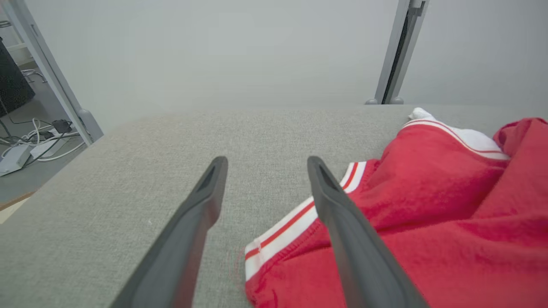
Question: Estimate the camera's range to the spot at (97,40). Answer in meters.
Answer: 0.579 meters

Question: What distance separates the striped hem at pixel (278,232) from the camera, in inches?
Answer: 6.6 inches

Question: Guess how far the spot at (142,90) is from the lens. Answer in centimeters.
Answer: 66.8 centimeters

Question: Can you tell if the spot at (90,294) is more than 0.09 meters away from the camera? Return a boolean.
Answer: true

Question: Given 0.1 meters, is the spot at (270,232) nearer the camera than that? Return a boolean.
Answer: false

